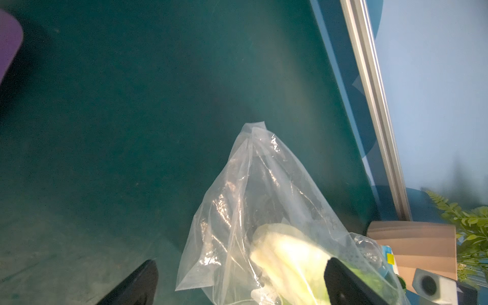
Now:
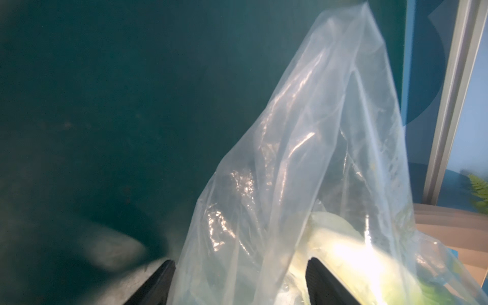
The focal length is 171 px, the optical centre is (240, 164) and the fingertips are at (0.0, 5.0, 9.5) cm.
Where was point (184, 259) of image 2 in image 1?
[186, 252]
